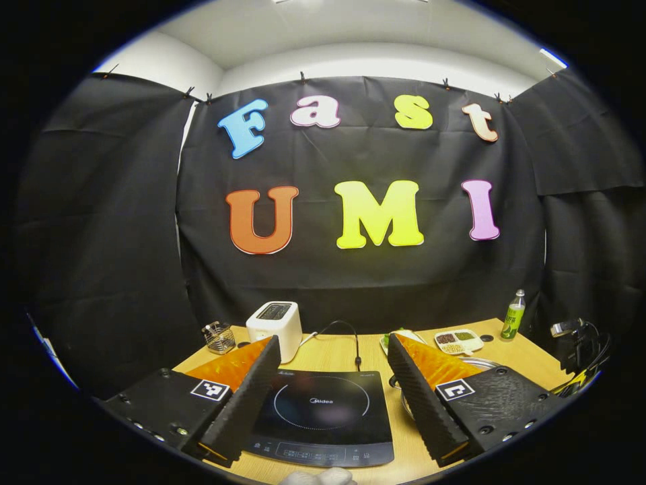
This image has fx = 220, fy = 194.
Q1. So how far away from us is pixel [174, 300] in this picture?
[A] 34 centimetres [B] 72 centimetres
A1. B

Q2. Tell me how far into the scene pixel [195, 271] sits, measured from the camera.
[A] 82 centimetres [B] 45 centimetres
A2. A

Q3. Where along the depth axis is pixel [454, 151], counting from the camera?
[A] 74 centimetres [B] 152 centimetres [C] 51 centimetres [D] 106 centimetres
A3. A

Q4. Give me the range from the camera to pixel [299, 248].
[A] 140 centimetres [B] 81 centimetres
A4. B

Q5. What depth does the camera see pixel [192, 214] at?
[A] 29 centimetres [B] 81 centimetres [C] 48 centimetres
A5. B

